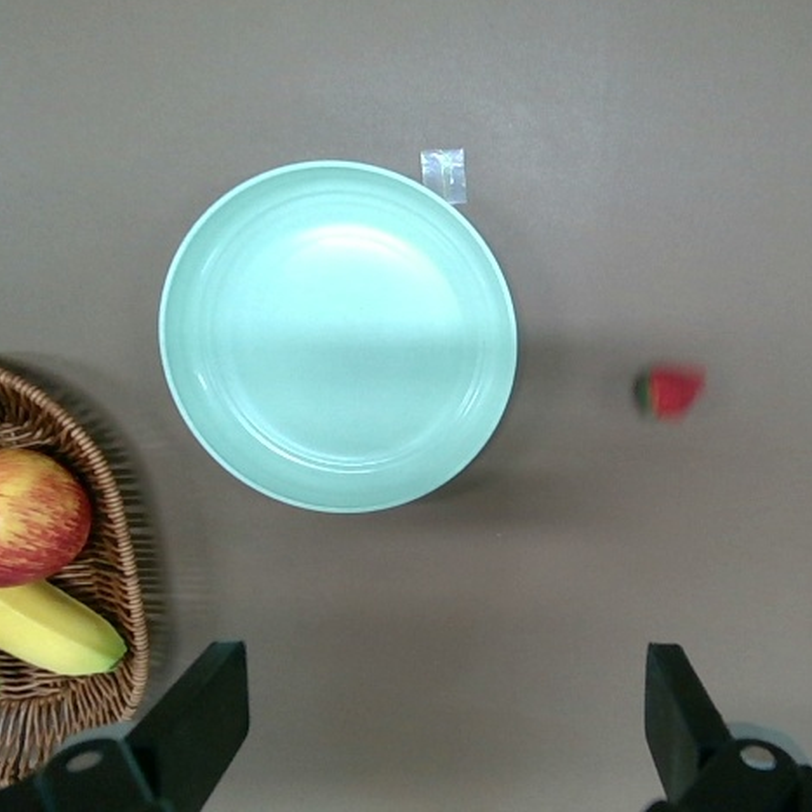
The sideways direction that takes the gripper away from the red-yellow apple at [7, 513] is right.
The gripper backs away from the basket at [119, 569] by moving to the right.
